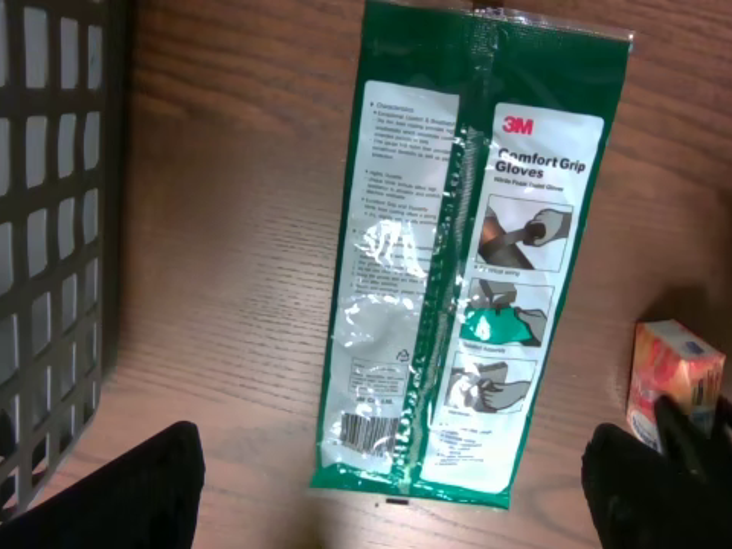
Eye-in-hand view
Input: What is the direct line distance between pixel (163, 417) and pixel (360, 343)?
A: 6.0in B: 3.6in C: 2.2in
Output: A
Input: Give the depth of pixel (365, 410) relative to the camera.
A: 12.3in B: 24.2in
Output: A
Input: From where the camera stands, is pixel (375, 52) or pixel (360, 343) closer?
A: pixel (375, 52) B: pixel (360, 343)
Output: A
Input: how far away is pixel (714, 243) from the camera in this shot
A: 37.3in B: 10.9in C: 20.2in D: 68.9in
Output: B
